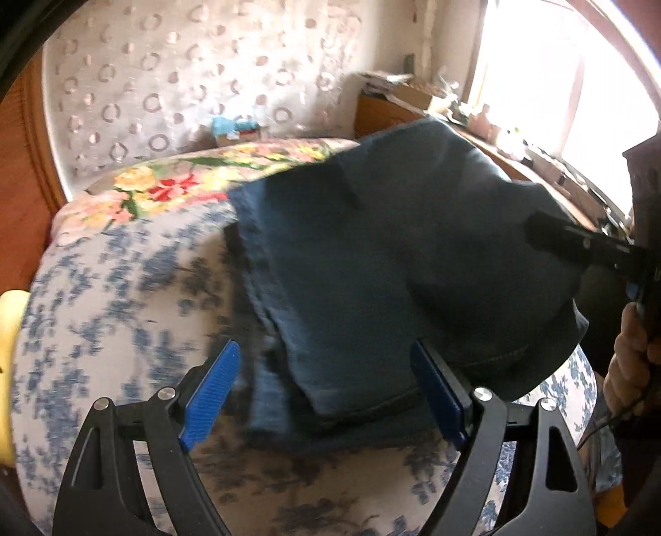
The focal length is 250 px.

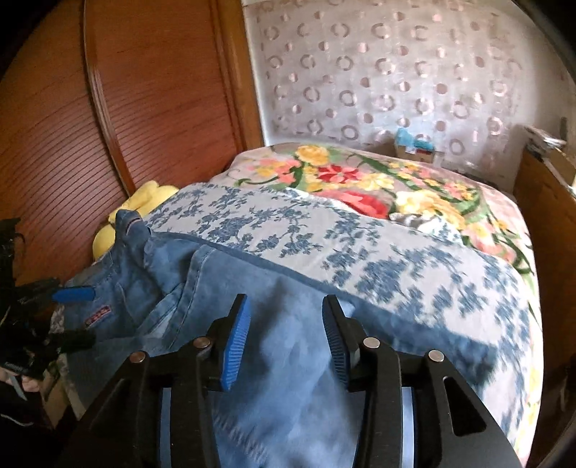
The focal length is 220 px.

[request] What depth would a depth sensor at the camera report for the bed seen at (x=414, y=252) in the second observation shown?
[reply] 24.9 cm
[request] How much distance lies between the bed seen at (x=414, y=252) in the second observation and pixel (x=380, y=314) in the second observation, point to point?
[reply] 11.4 cm
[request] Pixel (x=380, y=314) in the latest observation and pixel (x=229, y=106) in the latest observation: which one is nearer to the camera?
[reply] pixel (x=380, y=314) in the latest observation
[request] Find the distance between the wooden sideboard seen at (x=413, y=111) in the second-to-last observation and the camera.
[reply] 133.2 cm
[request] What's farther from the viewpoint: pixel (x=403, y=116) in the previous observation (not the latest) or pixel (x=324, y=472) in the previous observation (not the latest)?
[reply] pixel (x=403, y=116) in the previous observation (not the latest)
